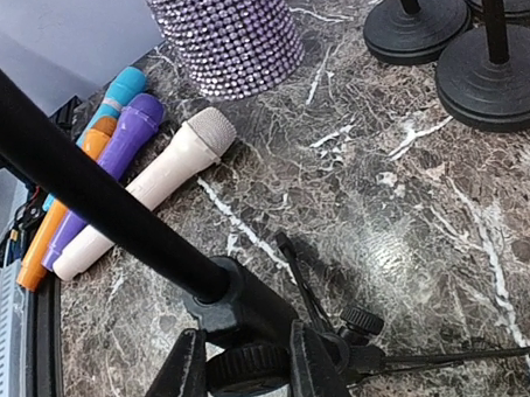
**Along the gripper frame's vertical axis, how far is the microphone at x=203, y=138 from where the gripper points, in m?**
Down 0.062 m

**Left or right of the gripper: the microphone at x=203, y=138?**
Left

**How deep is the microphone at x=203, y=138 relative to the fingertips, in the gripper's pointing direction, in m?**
0.259 m

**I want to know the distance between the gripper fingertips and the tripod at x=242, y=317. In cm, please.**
0.8 cm

